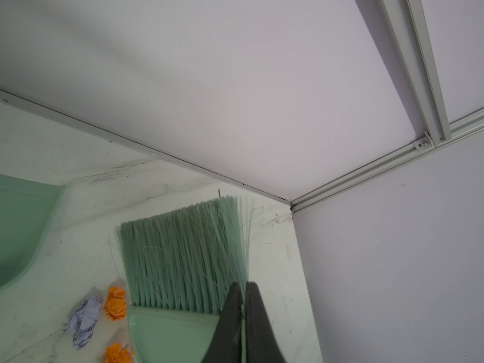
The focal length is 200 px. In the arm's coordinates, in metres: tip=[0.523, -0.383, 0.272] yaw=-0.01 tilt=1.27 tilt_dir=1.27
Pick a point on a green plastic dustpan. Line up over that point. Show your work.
Green plastic dustpan: pixel (8, 207)
Where the gripper would land: (95, 336)
Error right in the picture ≈ -0.128 m
Error up in the picture ≈ 0.102 m
Picture right, in the arm's axes = (cos(yaw), sin(yaw)) = (cos(-0.01), sin(-0.01)) = (1.000, -0.010)
Picture up, in the arm's axes = (-sin(yaw), cos(yaw)) = (0.010, 1.000)
Move = error right × picture right + error up × picture up = -0.128 × (1.000, -0.010) + 0.102 × (0.010, 1.000) = (-0.127, 0.103) m
New position = tip + move = (0.523, -0.383) + (-0.127, 0.103) = (0.396, -0.280) m
Distance to move = √((-0.127)² + 0.103²) = 0.164 m
Lined up already (within 0.02 m)? 0.164 ≥ 0.02, so no
